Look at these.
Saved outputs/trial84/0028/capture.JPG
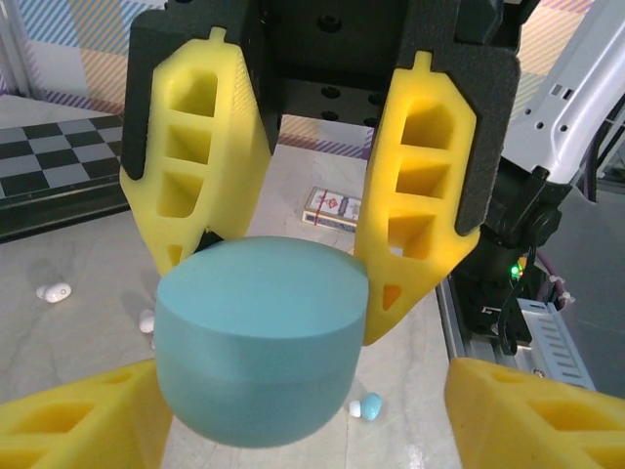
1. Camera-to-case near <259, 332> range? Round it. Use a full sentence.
The estimated depth of the case near <259, 332> from the camera is 6cm.
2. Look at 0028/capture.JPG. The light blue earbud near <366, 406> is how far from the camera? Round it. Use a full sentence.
The camera sees the light blue earbud near <366, 406> at a depth of 30cm.
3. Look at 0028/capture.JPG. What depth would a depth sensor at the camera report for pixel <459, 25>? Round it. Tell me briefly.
Pixel <459, 25> is at a depth of 8cm.
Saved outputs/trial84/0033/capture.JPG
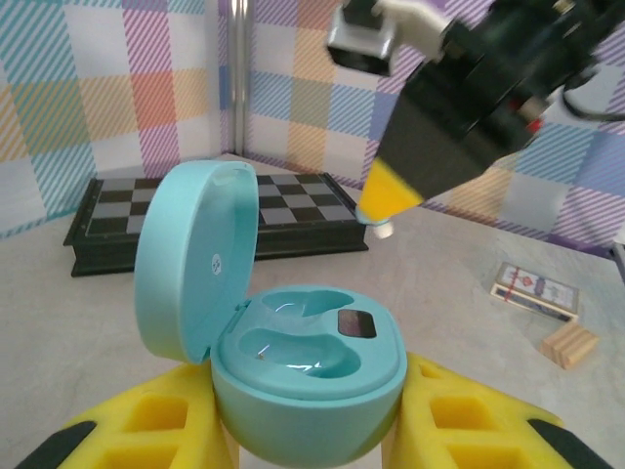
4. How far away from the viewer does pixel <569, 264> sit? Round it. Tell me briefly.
Along the camera's viewing axis, pixel <569, 264> is 54cm out.
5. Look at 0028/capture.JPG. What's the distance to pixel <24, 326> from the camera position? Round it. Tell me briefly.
Measured from the camera, pixel <24, 326> is 32cm away.
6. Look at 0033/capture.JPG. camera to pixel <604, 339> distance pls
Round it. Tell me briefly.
The z-distance from the camera to pixel <604, 339> is 41cm.
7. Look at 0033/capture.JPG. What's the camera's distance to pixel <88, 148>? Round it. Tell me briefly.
The distance between the lens and pixel <88, 148> is 56cm.
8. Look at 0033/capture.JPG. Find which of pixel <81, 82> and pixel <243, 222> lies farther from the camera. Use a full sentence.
Between pixel <243, 222> and pixel <81, 82>, the one that lies farther from the camera is pixel <81, 82>.
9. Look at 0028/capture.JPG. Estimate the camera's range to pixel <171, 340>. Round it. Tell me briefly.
The z-distance from the camera to pixel <171, 340> is 6cm.
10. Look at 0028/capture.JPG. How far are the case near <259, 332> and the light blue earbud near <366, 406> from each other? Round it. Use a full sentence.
The 3D distance between the case near <259, 332> and the light blue earbud near <366, 406> comes to 28cm.
